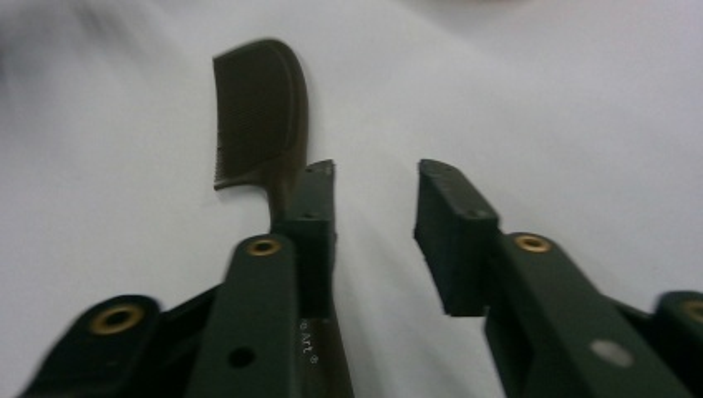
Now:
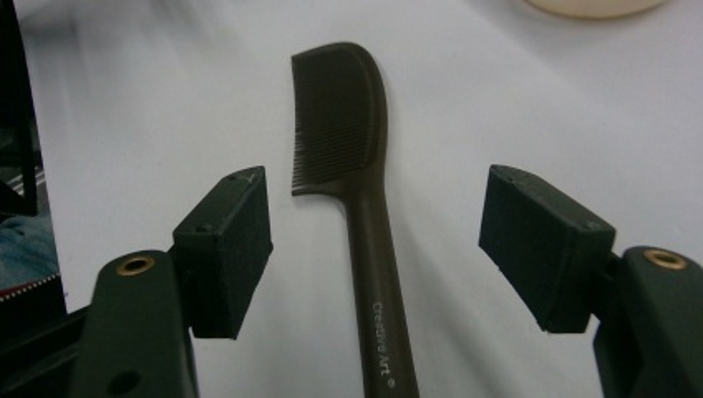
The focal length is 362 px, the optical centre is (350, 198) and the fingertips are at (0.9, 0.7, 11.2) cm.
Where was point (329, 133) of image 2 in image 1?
[250, 125]
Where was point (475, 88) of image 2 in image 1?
[393, 68]
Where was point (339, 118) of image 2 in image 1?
[259, 110]
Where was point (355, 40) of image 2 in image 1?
[276, 35]
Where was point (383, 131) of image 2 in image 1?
[304, 118]
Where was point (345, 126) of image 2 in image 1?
[265, 117]
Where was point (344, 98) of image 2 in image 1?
[264, 91]
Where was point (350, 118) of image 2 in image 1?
[270, 108]
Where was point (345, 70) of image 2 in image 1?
[265, 65]
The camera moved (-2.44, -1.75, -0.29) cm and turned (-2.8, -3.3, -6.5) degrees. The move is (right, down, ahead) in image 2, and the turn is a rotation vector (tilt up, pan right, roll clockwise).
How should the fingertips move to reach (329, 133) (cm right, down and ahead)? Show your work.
Match in image 1: (250, 125)
Lens distortion: small
Without the rotation = (250, 125) rotated by (2.8, 3.3, 6.5) degrees = (281, 98)
Disparity in x = 281 − 329 = -48 px
Pixels from centre = 281 − 350 = -69 px
Depth = (focal length × move right − pixels from centre × move ahead) / disparity = (362 × (-2.44) − (-69) × (-0.29)) / (-48) = (-883.28 − 20.01) / (-48) = -903.29 / (-48) = 18.8 cm
Right of the camera = (x − centre x) × depth / focal length = (329 − 350) × 18.8 / 362 = -1.1 cm
Down from the camera = (y − centre y) × depth / focal length = (133 − 198) × 18.8 / 362 = -3.4 cm
From the fingertips = (right, down, depth) − fingertips = (-1.1, -3.4, 18.8) − (0.9, 0.7, 11.2) = (-2.0, -4.1, 7.6) cm
Between the fingers? no
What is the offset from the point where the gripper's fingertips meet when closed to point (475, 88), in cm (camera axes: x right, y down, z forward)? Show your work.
Match in image 1: (393, 68)
Lens distortion: small
Without the rotation = (393, 68) rotated by (2.8, 3.3, 6.5) degrees = (431, 53)
Disparity in x = 431 − 475 = -44 px
Pixels from centre = 431 − 350 = 81 px
Depth = (focal length × move right − pixels from centre × move ahead) / disparity = (362 × (-2.44) − 81 × (-0.29)) / (-44) = (-883.28 − (-23.49)) / (-44) = -859.79 / (-44) = 19.5 cm
Right of the camera = (x − centre x) × depth / focal length = (475 − 350) × 19.5 / 362 = 6.7 cm
Down from the camera = (y − centre y) × depth / focal length = (88 − 198) × 19.5 / 362 = -5.9 cm
From the fingertips = (right, down, depth) − fingertips = (6.7, -5.9, 19.5) − (0.9, 0.7, 11.2) = (5.8, -6.6, 8.3) cm
Between the fingers? no
